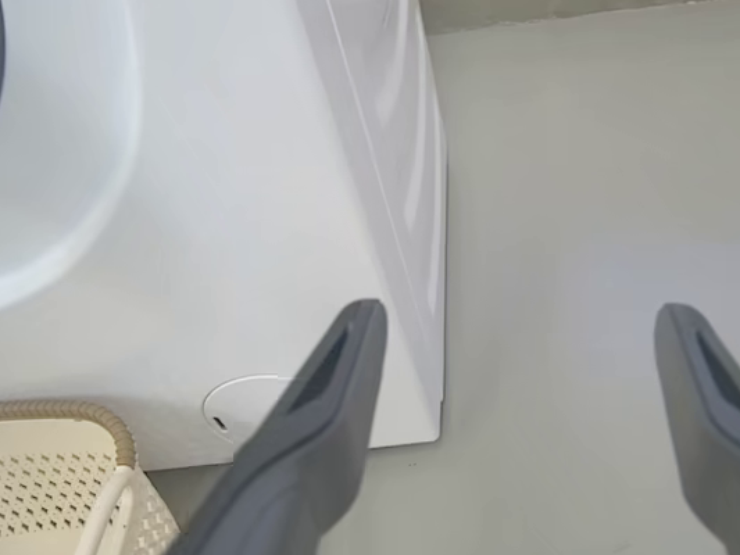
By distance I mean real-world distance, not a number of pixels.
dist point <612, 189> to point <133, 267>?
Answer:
46.5 cm
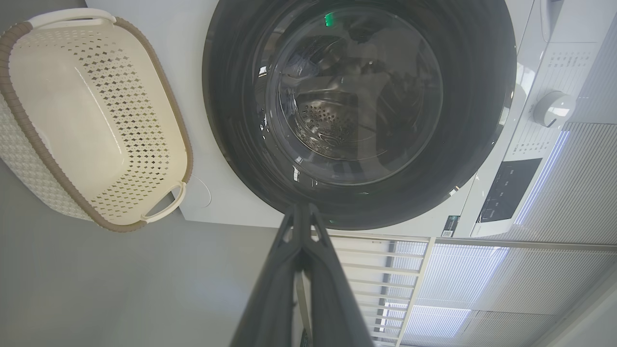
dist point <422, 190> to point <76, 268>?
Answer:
59.3 cm
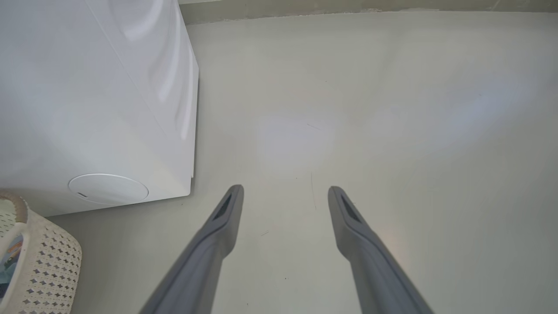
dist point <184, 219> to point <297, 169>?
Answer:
19.1 cm
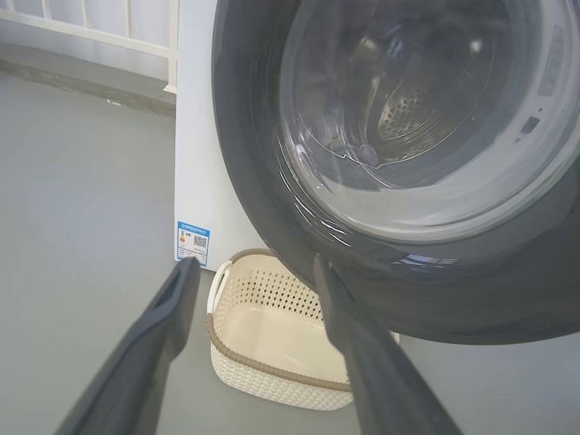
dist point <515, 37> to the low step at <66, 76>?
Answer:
128.5 cm
